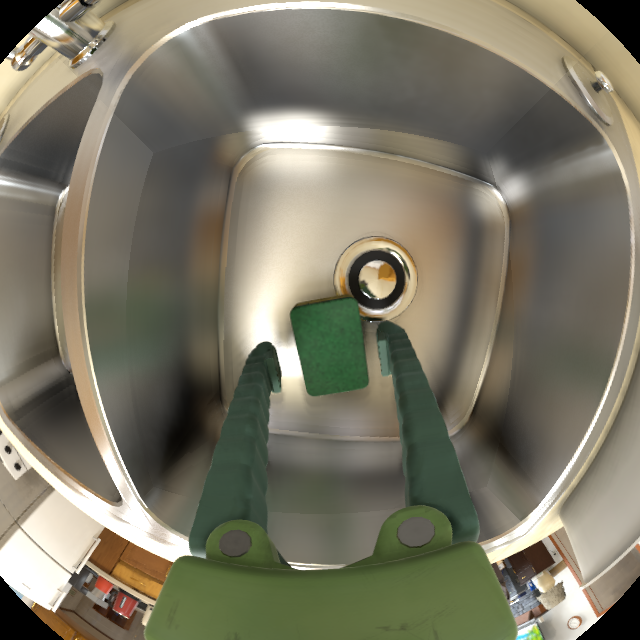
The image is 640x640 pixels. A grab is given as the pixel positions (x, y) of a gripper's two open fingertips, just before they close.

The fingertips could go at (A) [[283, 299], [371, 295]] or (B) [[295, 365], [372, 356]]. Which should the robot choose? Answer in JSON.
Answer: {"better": "B", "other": "off_balance"}

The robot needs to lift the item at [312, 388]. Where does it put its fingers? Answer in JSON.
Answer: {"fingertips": [[290, 349], [371, 335]]}

